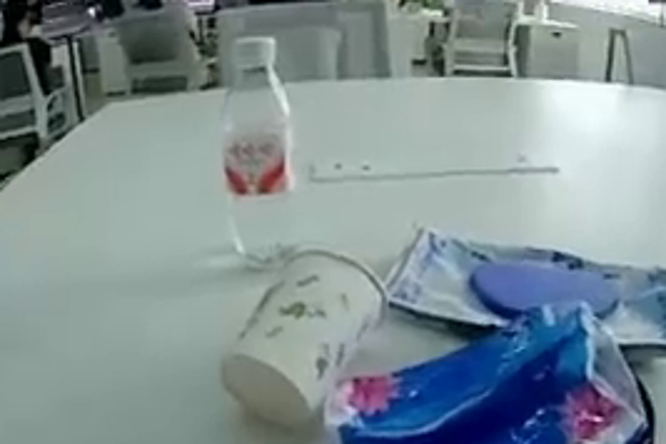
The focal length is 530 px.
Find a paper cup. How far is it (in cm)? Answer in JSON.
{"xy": [295, 340], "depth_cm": 24.7}
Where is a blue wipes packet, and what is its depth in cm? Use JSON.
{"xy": [485, 435], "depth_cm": 23.1}
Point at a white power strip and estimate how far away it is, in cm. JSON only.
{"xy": [410, 170], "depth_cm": 59.6}
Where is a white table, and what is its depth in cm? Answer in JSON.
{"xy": [21, 352], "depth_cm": 30.9}
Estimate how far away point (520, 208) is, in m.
0.514
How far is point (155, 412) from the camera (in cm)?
27.3
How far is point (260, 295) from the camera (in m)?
0.378
